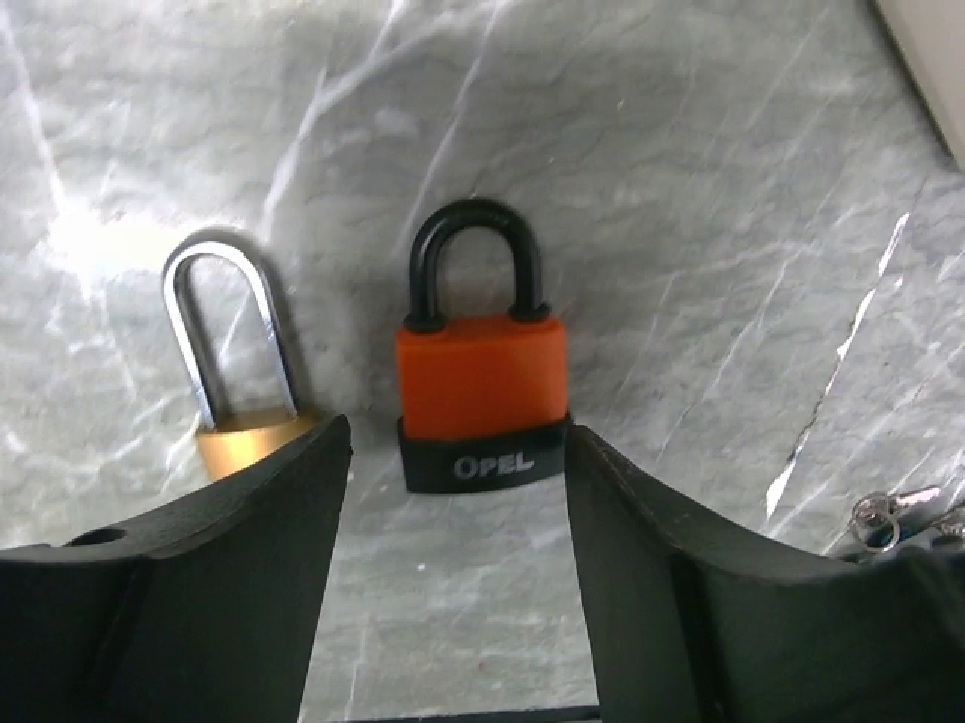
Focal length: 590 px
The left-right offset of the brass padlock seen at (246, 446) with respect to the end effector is 5.3 cm to the left.
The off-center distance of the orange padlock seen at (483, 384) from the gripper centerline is 0.6 cm to the right.
